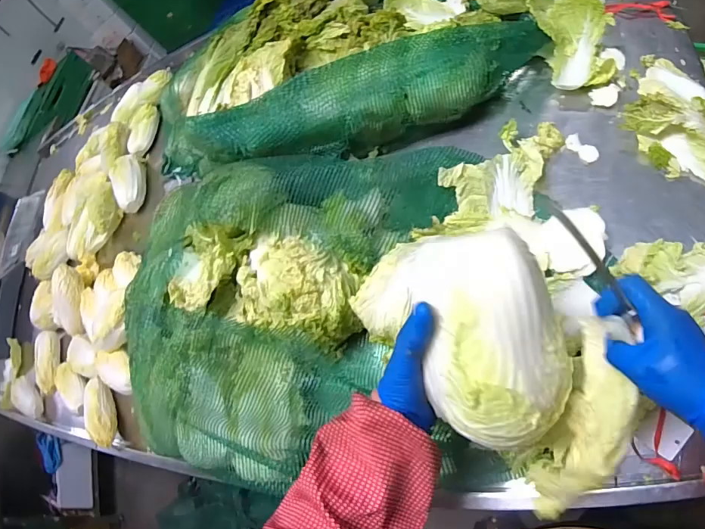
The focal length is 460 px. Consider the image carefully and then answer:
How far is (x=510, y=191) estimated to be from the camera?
60.3cm

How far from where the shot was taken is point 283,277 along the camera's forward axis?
606 mm

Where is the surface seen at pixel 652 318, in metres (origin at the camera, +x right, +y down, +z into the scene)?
(0.221, 0.039, 0.291)

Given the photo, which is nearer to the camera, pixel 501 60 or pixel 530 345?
pixel 530 345

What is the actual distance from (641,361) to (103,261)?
1.238 meters

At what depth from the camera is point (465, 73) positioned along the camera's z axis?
2.043 ft

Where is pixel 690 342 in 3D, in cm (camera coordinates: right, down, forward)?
(24.7, 5.6, 27.3)

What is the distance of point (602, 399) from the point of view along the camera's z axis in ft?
1.094

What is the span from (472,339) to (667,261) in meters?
0.325

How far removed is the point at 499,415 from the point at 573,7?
0.668 meters

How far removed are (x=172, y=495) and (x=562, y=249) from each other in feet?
6.668

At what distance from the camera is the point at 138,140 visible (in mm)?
1142

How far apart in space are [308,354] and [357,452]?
0.298m

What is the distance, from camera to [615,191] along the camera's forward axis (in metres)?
0.549

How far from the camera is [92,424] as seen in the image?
84.4 centimetres

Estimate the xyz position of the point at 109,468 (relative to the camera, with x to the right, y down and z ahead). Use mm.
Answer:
(-1460, 1044, 2183)

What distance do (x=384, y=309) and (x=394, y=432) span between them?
0.676 ft

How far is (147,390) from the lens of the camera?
2.105 ft

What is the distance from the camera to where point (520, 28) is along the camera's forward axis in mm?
652

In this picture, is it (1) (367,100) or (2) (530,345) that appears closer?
(2) (530,345)
